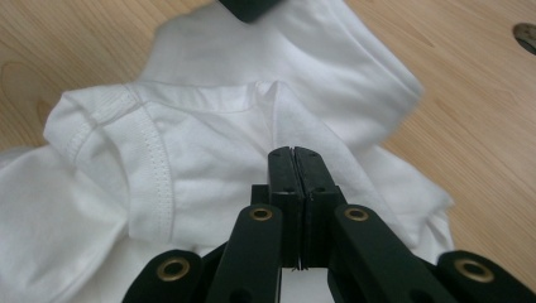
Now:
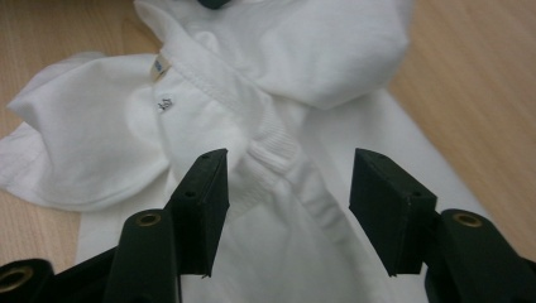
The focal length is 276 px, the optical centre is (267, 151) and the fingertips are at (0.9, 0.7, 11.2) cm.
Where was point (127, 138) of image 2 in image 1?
[78, 221]
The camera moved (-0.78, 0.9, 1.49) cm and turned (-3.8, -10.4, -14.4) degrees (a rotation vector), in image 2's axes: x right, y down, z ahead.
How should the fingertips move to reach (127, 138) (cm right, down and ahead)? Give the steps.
Same point in image 1: (78, 221)
Lens distortion: too large to triangulate
Depth by eye: about 13.7 cm
Right of the camera = (x - centre x) * depth / focal length = (127 - 267) * 13.7 / 276 = -6.9 cm
Down from the camera = (y - centre y) * depth / focal length = (138 - 151) * 13.7 / 276 = -0.6 cm
Offset = (right, down, depth) - fingertips = (-6.9, -0.6, 13.7) - (0.9, 0.7, 11.2) = (-7.8, -1.3, 2.5) cm
Between the fingers? no
